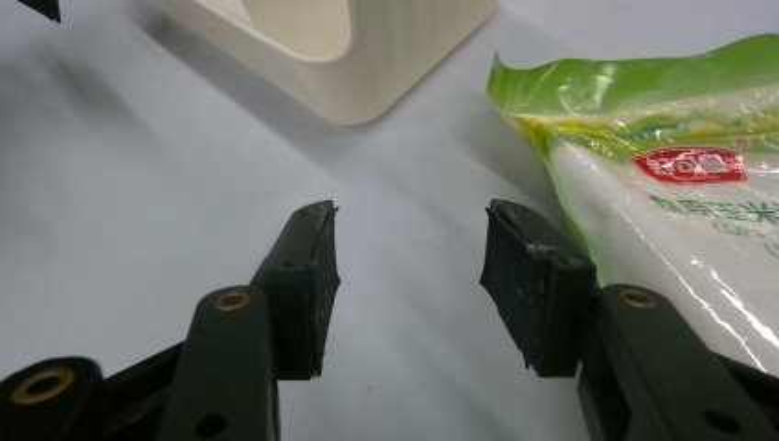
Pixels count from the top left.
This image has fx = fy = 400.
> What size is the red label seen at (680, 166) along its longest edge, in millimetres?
38
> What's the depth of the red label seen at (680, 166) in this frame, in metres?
0.152
